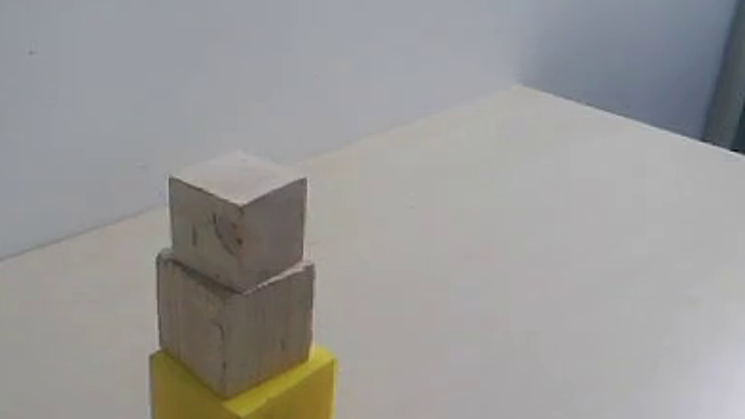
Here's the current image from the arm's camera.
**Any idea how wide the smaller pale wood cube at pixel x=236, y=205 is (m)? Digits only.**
0.054

